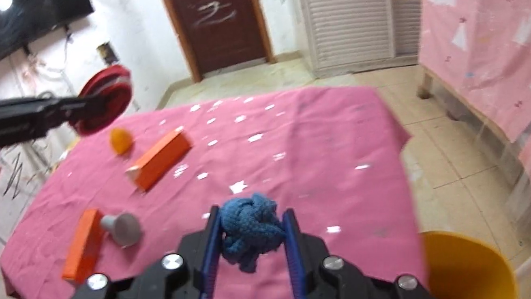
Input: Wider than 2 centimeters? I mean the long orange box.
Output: yep
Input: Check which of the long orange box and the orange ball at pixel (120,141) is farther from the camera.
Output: the orange ball
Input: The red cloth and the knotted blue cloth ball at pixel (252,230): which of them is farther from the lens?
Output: the red cloth
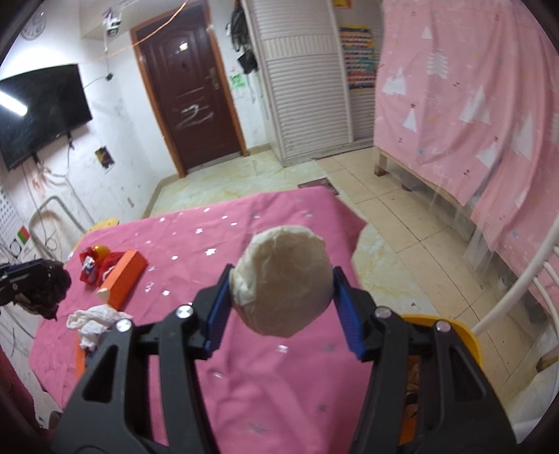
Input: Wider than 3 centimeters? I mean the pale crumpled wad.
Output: yep
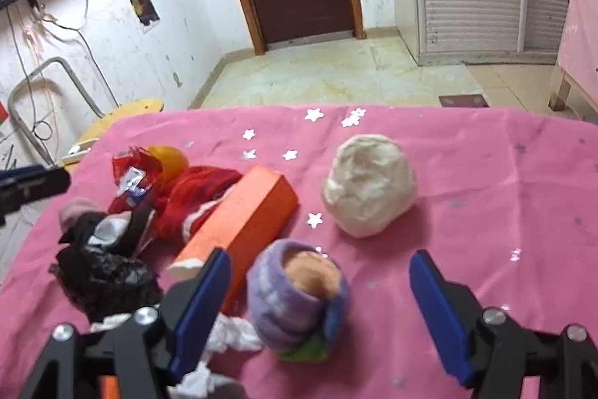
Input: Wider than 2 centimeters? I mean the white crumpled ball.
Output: yep
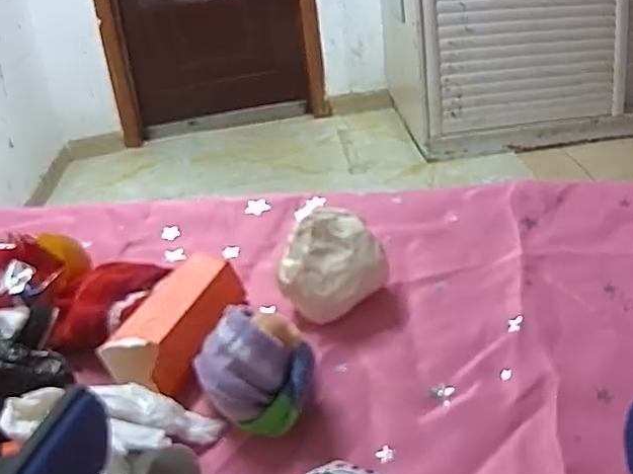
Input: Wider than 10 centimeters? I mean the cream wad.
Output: nope
